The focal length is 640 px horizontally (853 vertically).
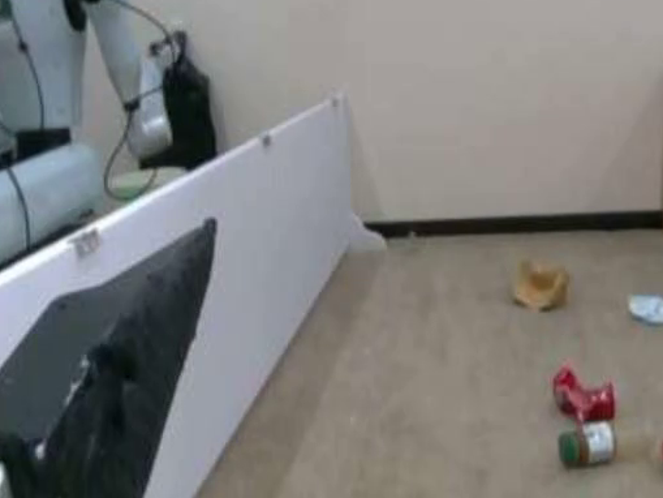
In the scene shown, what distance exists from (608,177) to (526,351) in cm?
89.9

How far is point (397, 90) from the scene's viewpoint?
7.233 feet

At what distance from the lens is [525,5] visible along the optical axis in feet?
6.759

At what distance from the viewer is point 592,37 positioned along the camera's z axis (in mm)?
2033

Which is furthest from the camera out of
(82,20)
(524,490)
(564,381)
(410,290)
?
(410,290)

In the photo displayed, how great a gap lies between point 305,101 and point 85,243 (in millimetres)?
1509

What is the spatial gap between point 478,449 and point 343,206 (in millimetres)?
1102

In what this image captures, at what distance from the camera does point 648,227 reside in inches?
83.05

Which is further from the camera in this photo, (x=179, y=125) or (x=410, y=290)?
(x=179, y=125)

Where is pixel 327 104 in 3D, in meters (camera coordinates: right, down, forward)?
(-0.006, -0.337, 2.011)

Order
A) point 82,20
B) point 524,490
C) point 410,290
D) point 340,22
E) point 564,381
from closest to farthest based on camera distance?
1. point 524,490
2. point 564,381
3. point 82,20
4. point 410,290
5. point 340,22

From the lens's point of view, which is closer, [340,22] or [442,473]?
[442,473]

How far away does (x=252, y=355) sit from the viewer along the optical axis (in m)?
1.357

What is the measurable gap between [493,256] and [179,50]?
47.72 inches

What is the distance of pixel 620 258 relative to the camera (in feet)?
6.207

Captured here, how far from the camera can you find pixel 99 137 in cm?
243.1

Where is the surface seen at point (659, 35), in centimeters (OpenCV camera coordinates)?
(108.4, -53.0, 198.5)

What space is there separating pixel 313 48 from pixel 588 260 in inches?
42.24

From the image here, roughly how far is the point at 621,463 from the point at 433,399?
0.396 m

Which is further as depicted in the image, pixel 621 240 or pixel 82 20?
pixel 621 240

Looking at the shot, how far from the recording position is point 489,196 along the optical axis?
7.230 ft

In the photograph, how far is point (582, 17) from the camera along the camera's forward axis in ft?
6.656

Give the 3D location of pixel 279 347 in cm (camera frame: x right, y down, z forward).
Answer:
(-11.7, 17.3, 151.5)
